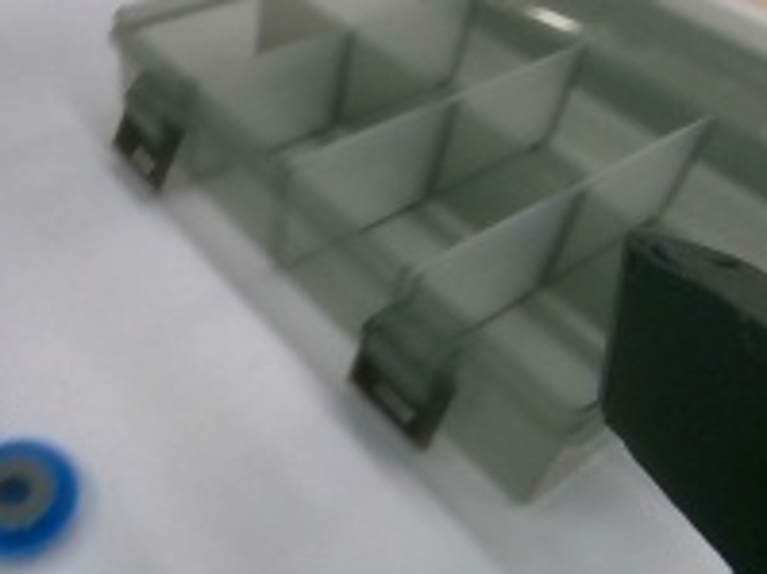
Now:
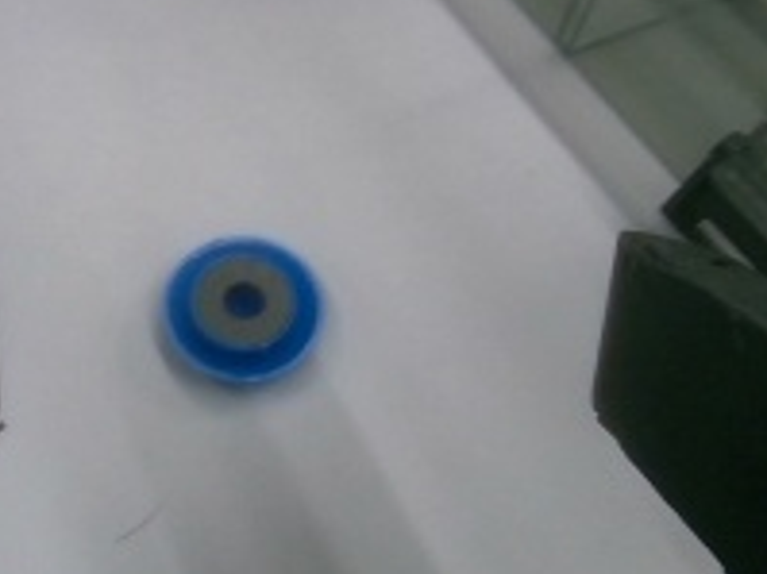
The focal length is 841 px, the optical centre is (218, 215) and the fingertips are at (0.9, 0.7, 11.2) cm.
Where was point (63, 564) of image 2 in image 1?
out of view
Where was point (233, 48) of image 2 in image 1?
[15, 286]
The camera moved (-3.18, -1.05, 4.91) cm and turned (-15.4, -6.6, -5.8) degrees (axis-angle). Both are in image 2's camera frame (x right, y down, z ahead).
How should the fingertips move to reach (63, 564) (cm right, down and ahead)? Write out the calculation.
In image 1: out of view, so can't triangulate
Depth by eye: about 13.7 cm
Right of the camera = (x - centre x) * depth / focal length = (63 - 218) * 13.7 / 841 = -2.5 cm
Down from the camera = (y - centre y) * depth / focal length = (564 - 215) * 13.7 / 841 = 5.7 cm
From the fingertips = (right, down, depth) - fingertips = (-2.5, 5.7, 13.7) - (0.9, 0.7, 11.2) = (-3.4, 5.0, 2.5) cm
Would closing now pinch that exact spot? no
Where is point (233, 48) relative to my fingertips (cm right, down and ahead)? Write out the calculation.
In image 1: (15, 286)
Lens distortion: small
Without the rotation = (15, 286) rotated by (15.4, 6.6, 5.8) degrees = (119, 43)
Disparity in x = 119 - 233 = -114 px
Pixels from centre = 119 - 218 = -99 px
Depth = (focal length * move right - pixels from centre * move ahead) / disparity = (841 * (-3.18) - (-99) * 4.91) / (-114) = (-2674.38 - (-486.09)) / (-114) = -2188.29 / (-114) = 19.2 cm
Right of the camera = (x - centre x) * depth / focal length = (233 - 218) * 19.2 / 841 = 0.3 cm
Down from the camera = (y - centre y) * depth / focal length = (48 - 215) * 19.2 / 841 = -3.8 cm
From the fingertips = (right, down, depth) - fingertips = (0.3, -3.8, 19.2) - (0.9, 0.7, 11.2) = (-0.6, -4.5, 8.0) cm
Would closing now pinch that exact spot? no
